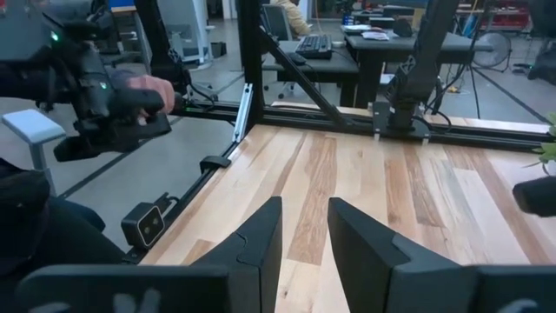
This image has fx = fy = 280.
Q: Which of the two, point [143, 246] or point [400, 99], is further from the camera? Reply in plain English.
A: That's point [400, 99].
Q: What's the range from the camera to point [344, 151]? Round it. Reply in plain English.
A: Close to 62 centimetres.
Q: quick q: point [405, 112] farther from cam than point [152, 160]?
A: No.
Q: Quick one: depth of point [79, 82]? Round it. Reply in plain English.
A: I'd say 31 centimetres.
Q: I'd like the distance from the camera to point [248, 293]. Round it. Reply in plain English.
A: Roughly 5 centimetres from the viewpoint.
